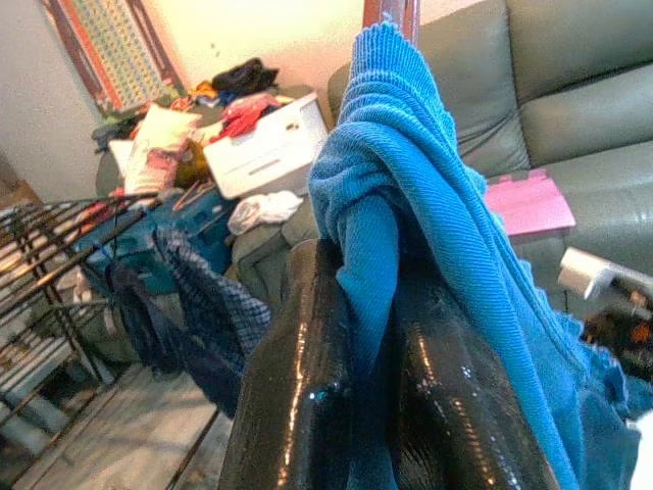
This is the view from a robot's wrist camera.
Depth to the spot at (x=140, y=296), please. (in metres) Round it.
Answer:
roughly 0.86 m
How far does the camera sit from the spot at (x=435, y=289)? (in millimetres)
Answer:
roughly 73 mm
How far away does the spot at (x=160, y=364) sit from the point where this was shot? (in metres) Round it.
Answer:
roughly 0.91 m
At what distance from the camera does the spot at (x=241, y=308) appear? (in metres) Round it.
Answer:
roughly 0.91 m
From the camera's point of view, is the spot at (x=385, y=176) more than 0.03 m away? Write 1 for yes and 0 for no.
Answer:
1
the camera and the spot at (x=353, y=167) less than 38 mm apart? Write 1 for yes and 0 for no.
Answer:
0
